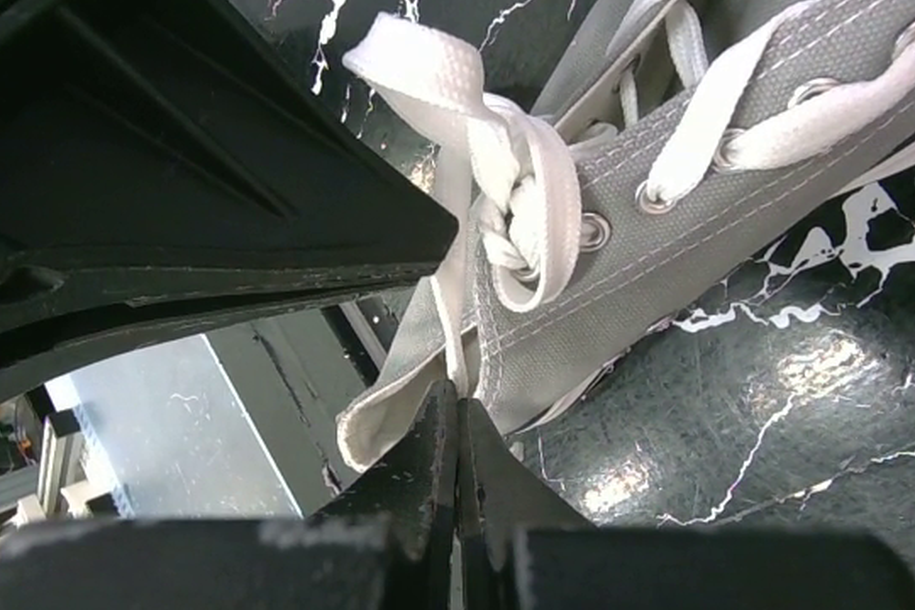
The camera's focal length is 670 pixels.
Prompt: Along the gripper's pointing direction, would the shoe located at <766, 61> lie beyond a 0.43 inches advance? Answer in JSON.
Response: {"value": true}

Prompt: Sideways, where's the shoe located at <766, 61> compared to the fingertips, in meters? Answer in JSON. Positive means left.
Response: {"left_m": -0.054}

